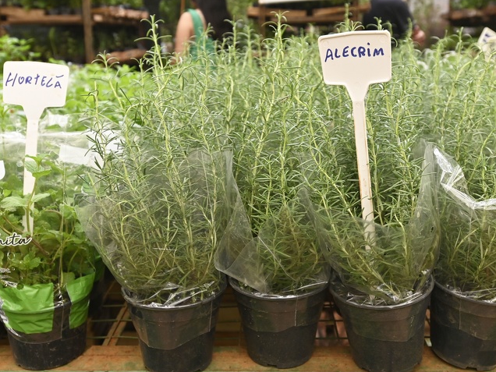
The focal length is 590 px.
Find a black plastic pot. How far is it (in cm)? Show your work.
Location: (384, 331)
Opposite edges: (330, 290), (423, 348)
Apparent size = √((423 - 330)² + (348 - 290)²) = 110 px
Physical size ≈ 12.5 cm
Distance from the camera = focal length · physical size / apparent size = 590 · 12.5 / 110 = 67.0 cm
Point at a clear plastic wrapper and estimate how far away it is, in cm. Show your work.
Location: (35, 229)
Opposite edges: (18, 125), (49, 341)
Apparent size = √((49 - 18)² + (341 - 125)²) = 218 px
Physical size ≈ 26.1 cm
Distance from the camera = focal length · physical size / apparent size = 590 · 26.1 / 218 = 70.6 cm
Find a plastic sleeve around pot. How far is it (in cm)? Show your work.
Location: (384, 248)
Opposite edges: (341, 288), (436, 199)
Apparent size = √((436 - 341)² + (288 - 199)²) = 130 px
Physical size ≈ 14.4 cm
Distance from the camera = focal length · physical size / apparent size = 590 · 14.4 / 130 = 65.4 cm
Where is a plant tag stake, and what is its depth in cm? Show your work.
Location: (356, 79)
Opposite edges: (353, 31), (369, 234)
Apparent size = √((369 - 353)² + (234 - 31)²) = 204 px
Physical size ≈ 23.0 cm
Distance from the camera = focal length · physical size / apparent size = 590 · 23.0 / 204 = 66.5 cm
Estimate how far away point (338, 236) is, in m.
0.646
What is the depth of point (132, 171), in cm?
68.2
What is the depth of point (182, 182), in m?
0.676
